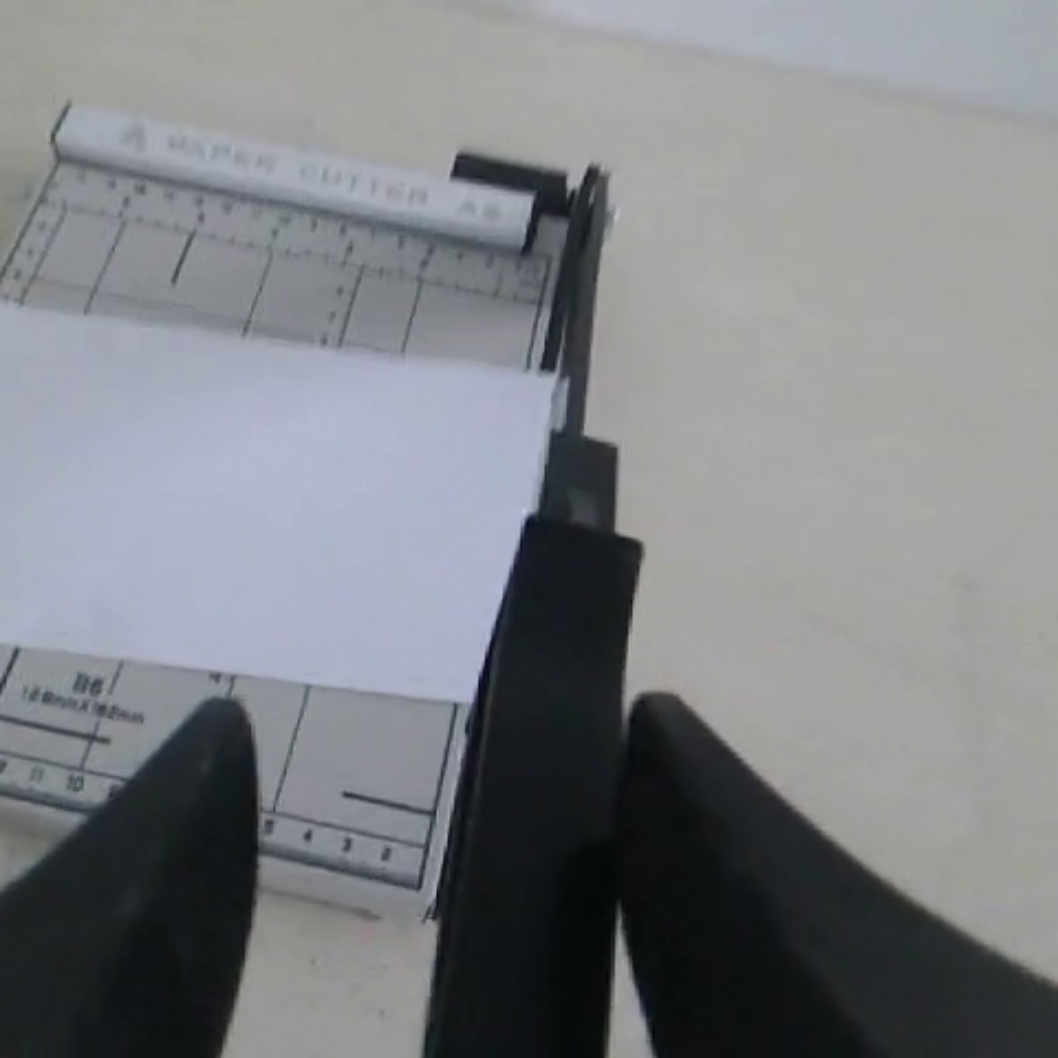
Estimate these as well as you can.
The actual length of the pale bar is close to 17.3 cm.
